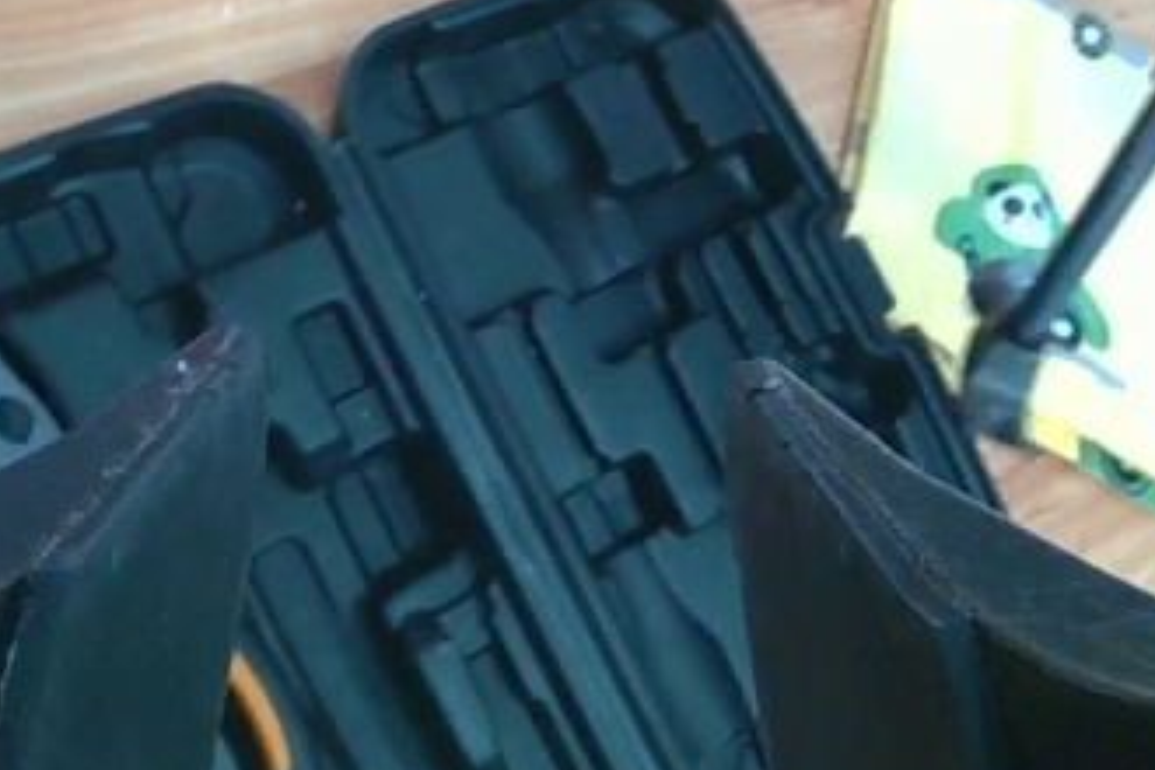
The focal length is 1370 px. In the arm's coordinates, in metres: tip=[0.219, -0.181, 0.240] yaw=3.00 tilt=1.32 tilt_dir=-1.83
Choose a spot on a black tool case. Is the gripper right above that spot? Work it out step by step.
Black tool case: at (572, 208)
Spot straight below the gripper: (129, 611)
Offset right in the image: about 0.114 m
Offset up in the image: about 0.125 m
Image right, in the arm's axes = (cos(yaw), sin(yaw)) = (cos(3.00), sin(3.00)) = (-0.990, 0.141)
Image up, in the arm's axes = (-sin(yaw), cos(yaw)) = (-0.141, -0.990)
Move = offset right * image right + offset up * image up = 0.114 * (-0.990, 0.141) + 0.125 * (-0.141, -0.990) = (-0.130, -0.108) m
New position = tip + move = (0.219, -0.181) + (-0.130, -0.108) = (0.089, -0.289) m
Length of the move = sqrt((-0.130)^2 + (-0.108)^2) = 0.169 m
Lined up (within 0.02 m)? 0.169 >= 0.02, so no
